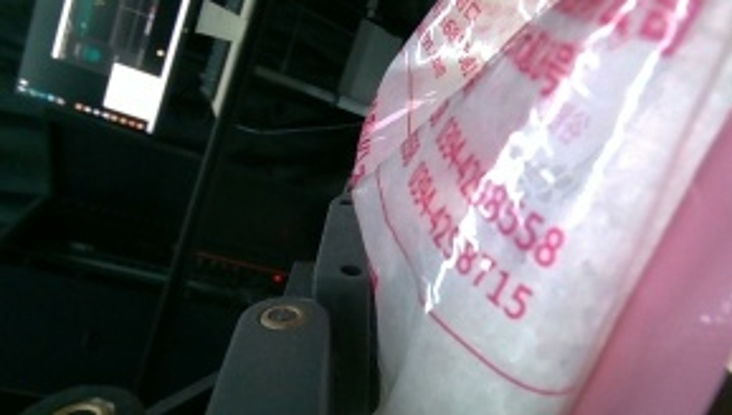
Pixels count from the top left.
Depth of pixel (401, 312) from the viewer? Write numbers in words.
eight centimetres
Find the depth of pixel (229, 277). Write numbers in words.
two hundred eight centimetres
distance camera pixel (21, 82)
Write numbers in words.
one hundred seventy-seven centimetres
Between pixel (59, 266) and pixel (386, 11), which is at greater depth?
pixel (59, 266)
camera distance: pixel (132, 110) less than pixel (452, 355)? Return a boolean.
false
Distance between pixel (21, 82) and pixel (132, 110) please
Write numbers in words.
thirty-three centimetres
